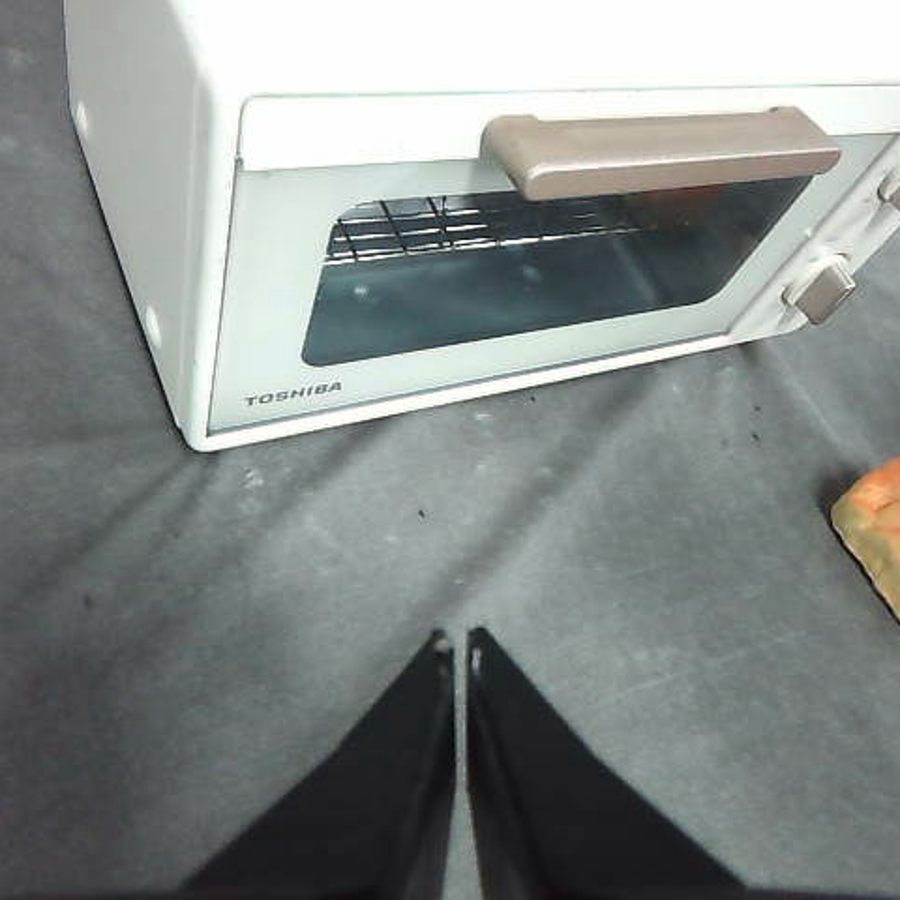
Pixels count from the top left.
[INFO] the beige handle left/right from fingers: right 0.064m
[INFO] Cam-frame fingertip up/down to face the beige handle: up
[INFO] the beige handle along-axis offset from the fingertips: 0.170m
